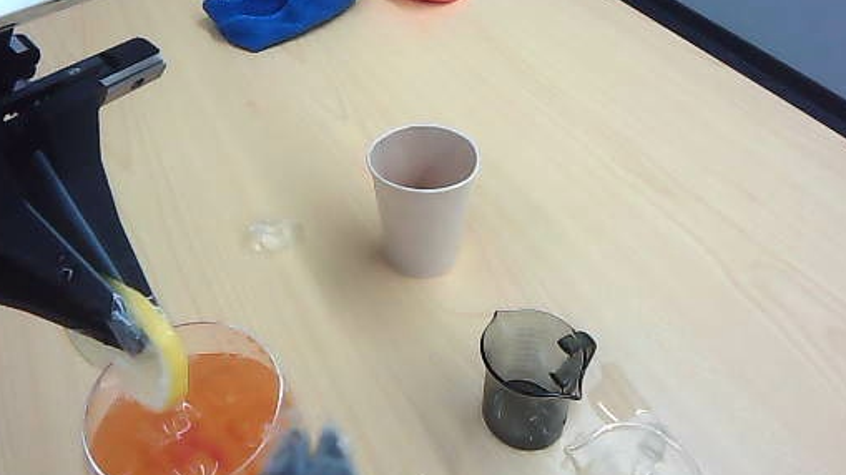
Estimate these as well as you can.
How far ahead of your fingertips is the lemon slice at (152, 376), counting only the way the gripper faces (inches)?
About 4.2 in.
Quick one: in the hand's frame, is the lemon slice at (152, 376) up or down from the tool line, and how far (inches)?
Shift 4.2 in down.
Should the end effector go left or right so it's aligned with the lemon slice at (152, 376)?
Left, I think.
